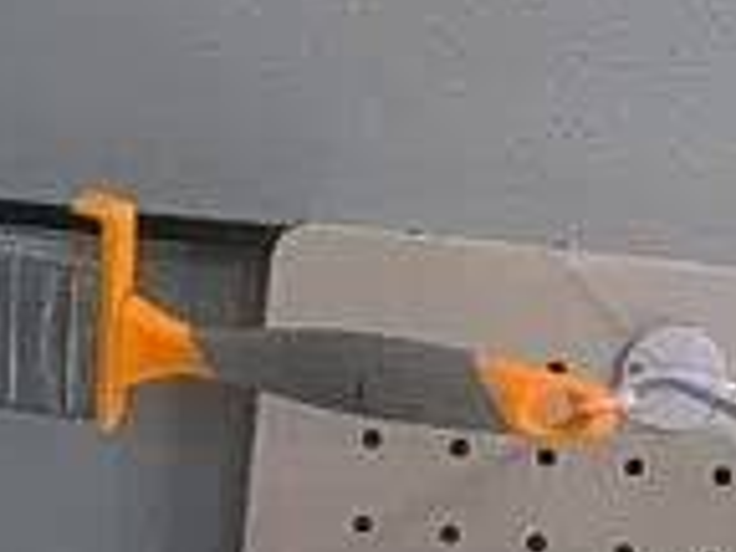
I'd like the distance from the camera to the point at (580, 477). Answer in inches. Reply in plain English.
Along the camera's viewing axis, the point at (580, 477) is 14.3 inches out.
Please determine whether the point at (115, 258) is closer to the camera than the point at (339, 523).
Yes
The point at (17, 247) — depth, in inches? Reply in plain English.
The point at (17, 247) appears at a camera distance of 11.6 inches.
Estimate the camera's range to the point at (636, 166). Answer in inches. Reply in plain English.
The point at (636, 166) lies at roughly 15.4 inches from the camera.
For the log: distance between the point at (217, 385) and the point at (339, 523), in inches? Reply in plain English.
A string stretched from the point at (217, 385) to the point at (339, 523) would measure 2.7 inches.
Taking depth into account, what's the distance between the point at (580, 477) and the point at (115, 258), in inches? Reply in plain English.
The point at (580, 477) and the point at (115, 258) sit about 6.7 inches from each other.
